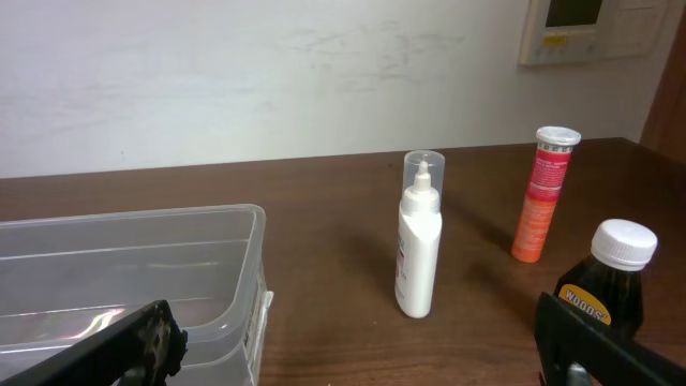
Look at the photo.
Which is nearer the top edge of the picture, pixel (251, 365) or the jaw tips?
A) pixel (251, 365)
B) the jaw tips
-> B)
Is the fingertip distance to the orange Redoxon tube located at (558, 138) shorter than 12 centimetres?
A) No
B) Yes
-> A)
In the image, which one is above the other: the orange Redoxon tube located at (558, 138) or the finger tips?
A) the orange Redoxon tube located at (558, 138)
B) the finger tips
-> A)
